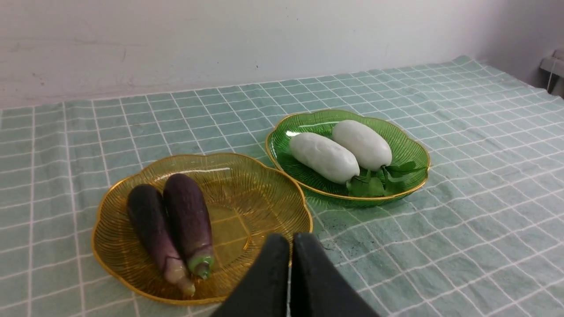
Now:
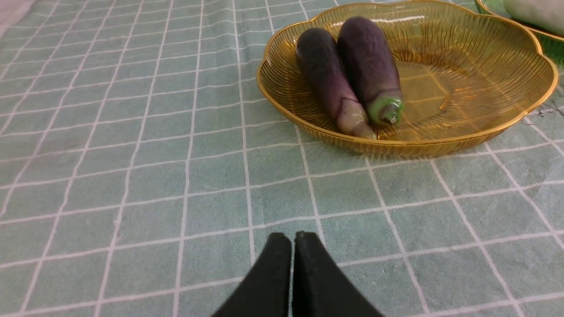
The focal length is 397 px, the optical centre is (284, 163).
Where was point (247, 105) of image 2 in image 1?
[84, 259]
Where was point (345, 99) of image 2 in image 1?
[169, 258]
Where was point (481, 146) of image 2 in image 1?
hidden
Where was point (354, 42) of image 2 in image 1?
[176, 200]
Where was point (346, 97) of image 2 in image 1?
[169, 256]
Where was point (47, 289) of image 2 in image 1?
out of view
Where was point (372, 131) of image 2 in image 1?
[191, 282]
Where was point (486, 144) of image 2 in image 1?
hidden
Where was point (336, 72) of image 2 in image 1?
[161, 232]
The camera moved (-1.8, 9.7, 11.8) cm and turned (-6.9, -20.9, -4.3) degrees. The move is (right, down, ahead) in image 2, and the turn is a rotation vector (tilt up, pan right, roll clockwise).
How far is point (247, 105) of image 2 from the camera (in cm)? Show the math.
In image 1: (84, 259)
Lens distortion: small
Corrected for the turn = (84, 259) rotated by (6.9, 20.9, 4.3) degrees = (241, 194)
Disparity in y = 194 - 105 = 89 px
Pixels from centre = 194 - 163 = 31 px
Depth = (focal length · move down - pixels from centre · move ahead) / disparity = (397 · 9.7 - 31 · 11.8) / 89 = (3850.9 - 365.8) / 89 = 3485.1 / 89 = 39.2 cm
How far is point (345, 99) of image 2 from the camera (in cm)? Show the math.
In image 1: (169, 258)
Lens distortion: small
Corrected for the turn = (169, 258) rotated by (6.9, 20.9, 4.3) degrees = (313, 203)
Disparity in y = 203 - 99 = 104 px
Pixels from centre = 203 - 163 = 40 px
Depth = (focal length · move down - pixels from centre · move ahead) / disparity = (397 · 9.7 - 40 · 11.8) / 104 = (3850.9 - 472) / 104 = 3378.9 / 104 = 32.5 cm
